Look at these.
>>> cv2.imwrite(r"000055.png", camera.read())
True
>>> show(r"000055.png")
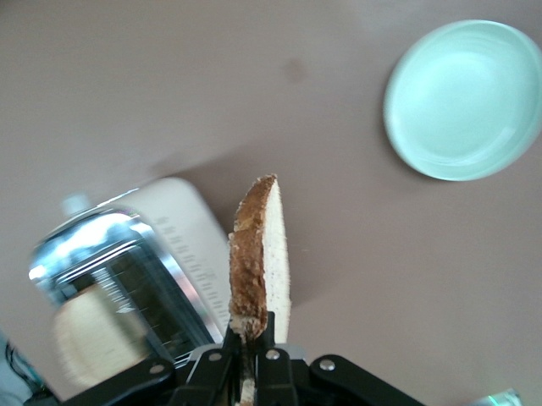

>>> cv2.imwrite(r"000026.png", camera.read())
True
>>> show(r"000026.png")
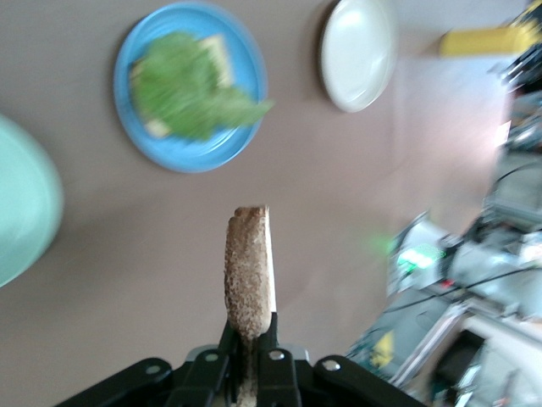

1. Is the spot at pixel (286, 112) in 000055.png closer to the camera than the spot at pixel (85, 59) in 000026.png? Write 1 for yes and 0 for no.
0
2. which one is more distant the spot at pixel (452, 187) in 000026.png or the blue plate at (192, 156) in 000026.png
spot at pixel (452, 187) in 000026.png
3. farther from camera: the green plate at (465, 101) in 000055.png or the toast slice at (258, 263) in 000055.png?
green plate
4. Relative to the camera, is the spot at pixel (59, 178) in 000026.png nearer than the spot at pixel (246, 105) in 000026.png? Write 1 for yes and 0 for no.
1
